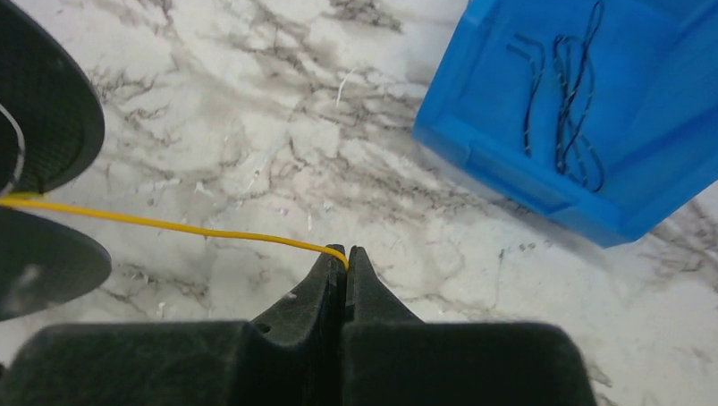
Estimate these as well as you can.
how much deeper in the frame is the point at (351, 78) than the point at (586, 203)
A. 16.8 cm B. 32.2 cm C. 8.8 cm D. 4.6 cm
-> C. 8.8 cm
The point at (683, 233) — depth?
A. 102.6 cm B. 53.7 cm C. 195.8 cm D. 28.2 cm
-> D. 28.2 cm
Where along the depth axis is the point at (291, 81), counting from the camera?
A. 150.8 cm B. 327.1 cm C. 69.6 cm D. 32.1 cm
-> D. 32.1 cm
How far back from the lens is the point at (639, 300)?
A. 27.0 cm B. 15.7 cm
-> A. 27.0 cm
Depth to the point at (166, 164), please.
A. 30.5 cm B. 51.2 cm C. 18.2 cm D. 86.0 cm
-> A. 30.5 cm
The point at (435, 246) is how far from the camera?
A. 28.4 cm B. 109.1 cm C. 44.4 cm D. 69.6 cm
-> A. 28.4 cm
